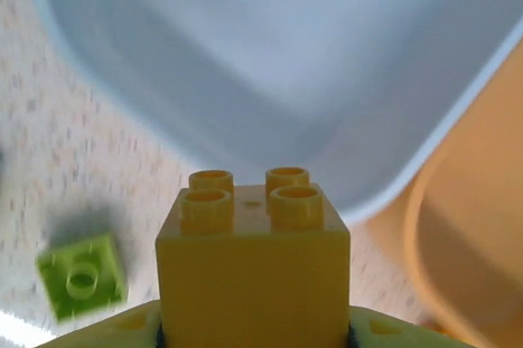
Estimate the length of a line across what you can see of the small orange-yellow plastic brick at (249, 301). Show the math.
True size ~ 3.3 cm
Endpoints: (161, 305), (348, 298)
Apparent size = sqrt((348 - 161)**2 + (305 - 298)**2) = 187 px
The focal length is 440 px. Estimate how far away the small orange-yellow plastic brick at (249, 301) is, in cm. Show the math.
Distance from the camera = focal length * true size / apparent size = 440 * 3.3 / 187 = 7.8 cm
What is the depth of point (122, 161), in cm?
21.2
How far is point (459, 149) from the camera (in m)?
0.249
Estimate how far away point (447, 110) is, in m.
0.175
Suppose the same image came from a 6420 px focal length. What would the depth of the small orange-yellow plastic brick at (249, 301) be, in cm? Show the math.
Distance from the camera = focal length * true size / apparent size = 6420 * 3.3 / 187 = 113.3 cm
